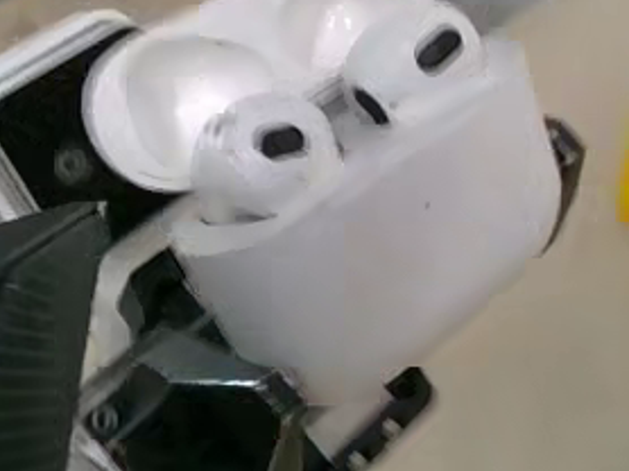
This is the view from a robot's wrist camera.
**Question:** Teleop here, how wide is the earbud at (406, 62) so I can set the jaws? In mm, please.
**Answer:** 14 millimeters

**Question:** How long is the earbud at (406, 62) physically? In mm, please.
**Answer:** 20 millimeters

